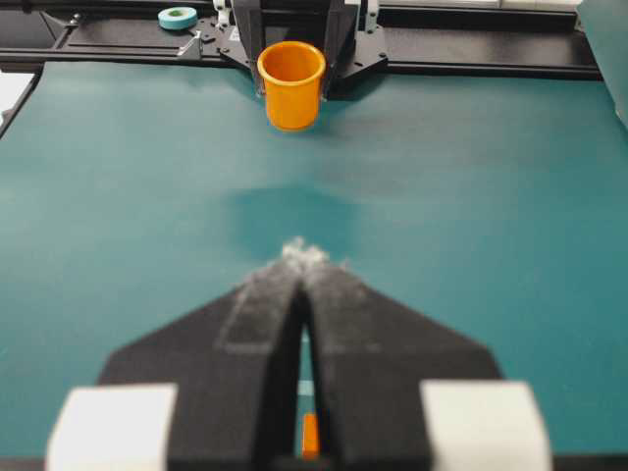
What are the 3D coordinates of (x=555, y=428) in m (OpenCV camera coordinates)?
(0.140, 0.104, 0.362)

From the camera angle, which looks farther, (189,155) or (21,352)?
(189,155)

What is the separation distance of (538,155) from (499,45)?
225 millimetres

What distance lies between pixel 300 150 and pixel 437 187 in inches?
5.00

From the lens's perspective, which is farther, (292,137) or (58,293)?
(292,137)

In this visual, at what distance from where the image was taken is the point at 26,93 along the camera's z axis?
2.128ft

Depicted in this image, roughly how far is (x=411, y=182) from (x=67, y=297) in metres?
0.288

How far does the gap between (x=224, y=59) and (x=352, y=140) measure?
0.199 meters

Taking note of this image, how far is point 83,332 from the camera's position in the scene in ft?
1.354

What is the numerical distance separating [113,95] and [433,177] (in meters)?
0.335

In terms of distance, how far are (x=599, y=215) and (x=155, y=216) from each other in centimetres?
35.5

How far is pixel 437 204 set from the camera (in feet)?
1.703

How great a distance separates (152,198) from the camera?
1.710 feet

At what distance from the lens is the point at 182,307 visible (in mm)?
430

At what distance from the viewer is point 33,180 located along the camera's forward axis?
535mm

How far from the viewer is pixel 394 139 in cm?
59.2

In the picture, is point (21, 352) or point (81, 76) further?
point (81, 76)

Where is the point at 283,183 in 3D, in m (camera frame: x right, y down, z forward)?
(-0.023, -0.052, 0.538)

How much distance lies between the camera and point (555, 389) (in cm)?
38.3

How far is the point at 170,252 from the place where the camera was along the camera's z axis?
472 mm

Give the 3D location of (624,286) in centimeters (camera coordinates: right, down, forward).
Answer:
(22.4, 2.9, 45.3)
